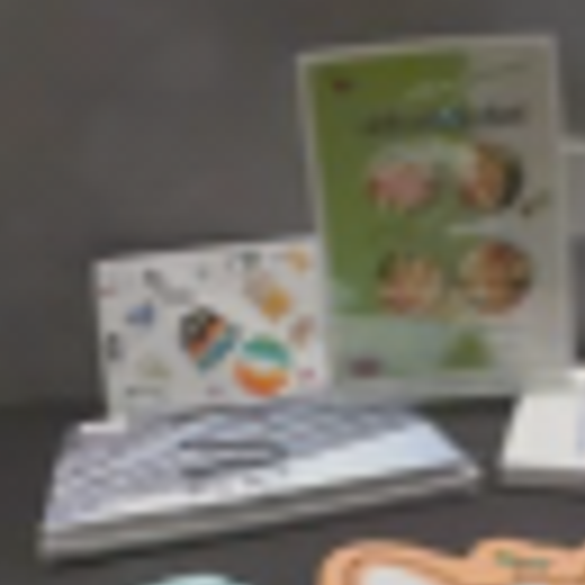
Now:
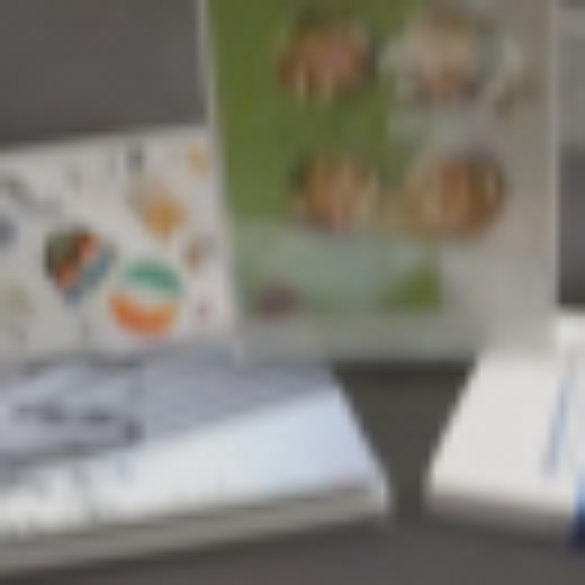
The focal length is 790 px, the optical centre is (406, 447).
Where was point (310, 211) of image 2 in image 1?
[392, 294]
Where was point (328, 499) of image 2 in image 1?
[435, 475]
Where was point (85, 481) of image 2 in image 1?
[254, 479]
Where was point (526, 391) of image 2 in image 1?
[560, 409]
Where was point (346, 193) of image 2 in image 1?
[418, 280]
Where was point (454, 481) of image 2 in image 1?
[520, 460]
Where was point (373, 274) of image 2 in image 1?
[440, 338]
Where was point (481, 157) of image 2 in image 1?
[513, 250]
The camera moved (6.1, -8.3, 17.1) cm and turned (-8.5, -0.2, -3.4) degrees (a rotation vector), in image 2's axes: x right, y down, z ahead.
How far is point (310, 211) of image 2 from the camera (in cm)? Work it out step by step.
Match in image 1: (392, 294)
Lens distortion: too large to triangulate
Estimated depth ≈ 47.1 cm
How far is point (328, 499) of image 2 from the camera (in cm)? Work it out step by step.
Match in image 1: (435, 475)
Lens distortion: small
With the camera's turn undone = (435, 475) rotated by (8.5, 0.2, 3.4) degrees = (440, 359)
Shift in y = 359 − 499 = -140 px
Pixels from centre = 359 − 447 = -88 px
Depth = (focal length × move down − pixels from centre × move ahead) ÷ shift = (790 × (-8.3) − (-88) × 17.1) ÷ (-140) = (-6557 − (-1504.8)) ÷ (-140) = -5052.2 ÷ (-140) = 36.1 cm
